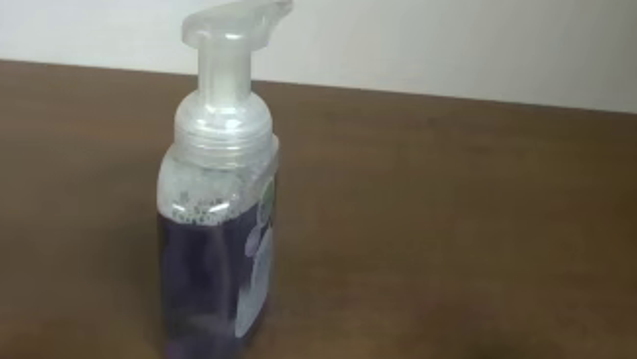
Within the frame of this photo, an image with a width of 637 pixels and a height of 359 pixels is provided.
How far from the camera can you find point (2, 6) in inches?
22.81

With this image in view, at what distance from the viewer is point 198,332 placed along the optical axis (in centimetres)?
29.6

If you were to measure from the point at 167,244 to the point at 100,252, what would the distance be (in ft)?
0.417

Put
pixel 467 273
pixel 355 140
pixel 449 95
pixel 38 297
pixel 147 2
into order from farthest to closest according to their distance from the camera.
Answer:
1. pixel 449 95
2. pixel 147 2
3. pixel 355 140
4. pixel 467 273
5. pixel 38 297

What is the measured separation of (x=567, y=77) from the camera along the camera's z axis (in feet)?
2.012

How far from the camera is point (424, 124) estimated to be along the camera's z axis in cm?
56.9

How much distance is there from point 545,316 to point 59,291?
10.76 inches

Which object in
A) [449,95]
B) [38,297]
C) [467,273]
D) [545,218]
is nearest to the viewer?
[38,297]

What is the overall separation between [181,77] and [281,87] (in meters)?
0.097

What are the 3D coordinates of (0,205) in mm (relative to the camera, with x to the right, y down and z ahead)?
(-209, 17, 409)

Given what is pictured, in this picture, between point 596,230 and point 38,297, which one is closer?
point 38,297

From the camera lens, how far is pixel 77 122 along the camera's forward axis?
0.515 meters

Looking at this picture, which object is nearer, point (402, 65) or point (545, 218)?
point (545, 218)

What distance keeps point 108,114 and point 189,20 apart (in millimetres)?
305

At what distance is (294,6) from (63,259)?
0.321m

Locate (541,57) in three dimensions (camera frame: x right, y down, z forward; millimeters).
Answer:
(210, -115, 603)

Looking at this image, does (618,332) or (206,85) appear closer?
(206,85)

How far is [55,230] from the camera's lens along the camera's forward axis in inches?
15.44

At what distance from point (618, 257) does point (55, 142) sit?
41.2cm

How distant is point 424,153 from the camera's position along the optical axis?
0.522 metres

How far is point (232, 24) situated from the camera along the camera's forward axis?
252mm

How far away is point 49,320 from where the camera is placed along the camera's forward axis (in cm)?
32.9

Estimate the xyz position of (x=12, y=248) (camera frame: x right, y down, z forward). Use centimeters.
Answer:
(-18.3, 4.1, 37.4)
